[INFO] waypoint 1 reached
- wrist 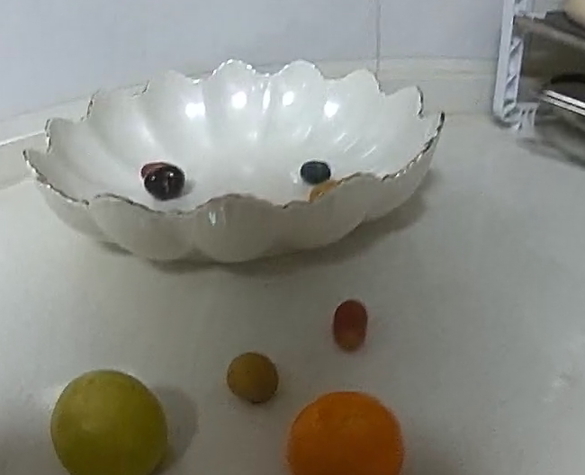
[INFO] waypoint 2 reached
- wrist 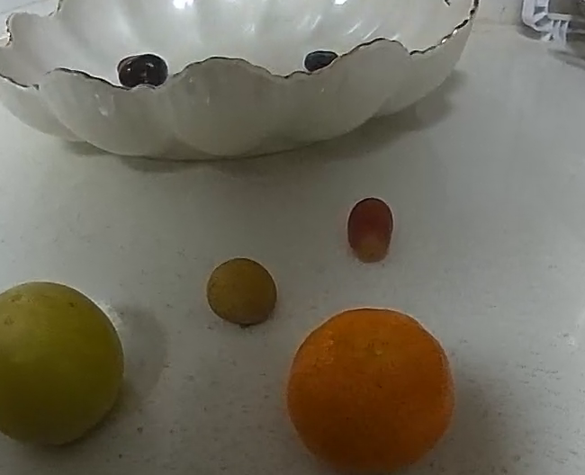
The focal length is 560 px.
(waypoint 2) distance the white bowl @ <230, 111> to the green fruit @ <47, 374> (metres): 0.129
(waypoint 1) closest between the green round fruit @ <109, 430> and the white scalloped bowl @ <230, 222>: green round fruit
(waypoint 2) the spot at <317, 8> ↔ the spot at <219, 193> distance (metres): 0.218
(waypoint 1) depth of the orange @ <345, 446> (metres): 0.186
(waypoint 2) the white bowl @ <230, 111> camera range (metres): 0.222
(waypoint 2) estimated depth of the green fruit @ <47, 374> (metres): 0.134
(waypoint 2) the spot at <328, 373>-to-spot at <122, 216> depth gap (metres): 0.113
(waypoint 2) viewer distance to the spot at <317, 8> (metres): 0.400
